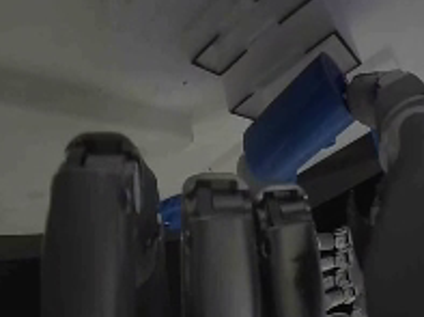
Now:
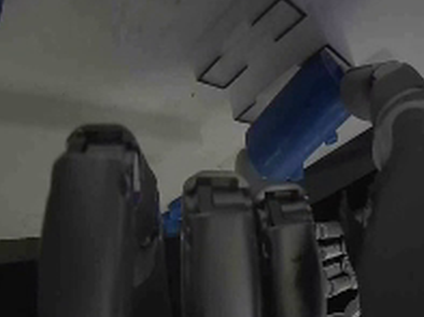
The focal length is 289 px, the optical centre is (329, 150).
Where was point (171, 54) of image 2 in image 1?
[163, 33]
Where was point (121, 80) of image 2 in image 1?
[107, 59]
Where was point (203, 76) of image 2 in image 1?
[197, 58]
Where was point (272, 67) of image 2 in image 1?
[273, 54]
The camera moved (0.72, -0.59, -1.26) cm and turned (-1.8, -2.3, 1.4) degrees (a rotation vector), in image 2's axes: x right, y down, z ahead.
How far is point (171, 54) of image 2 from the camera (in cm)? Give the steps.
Match in image 1: (163, 33)
Lens distortion: too large to triangulate
Depth by eye ≈ 12.3 cm
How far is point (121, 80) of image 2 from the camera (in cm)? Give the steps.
Match in image 1: (107, 59)
Lens distortion: too large to triangulate
Depth by eye ≈ 11.8 cm
